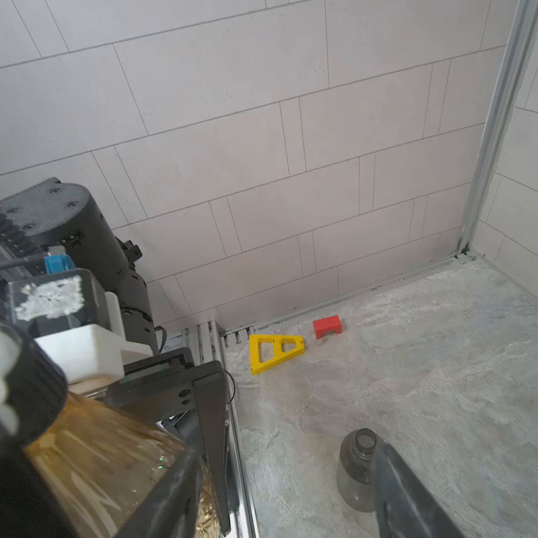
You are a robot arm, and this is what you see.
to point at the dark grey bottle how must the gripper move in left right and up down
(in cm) right by 9.0 cm and down by 30.2 cm
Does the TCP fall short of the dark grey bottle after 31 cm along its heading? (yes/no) no
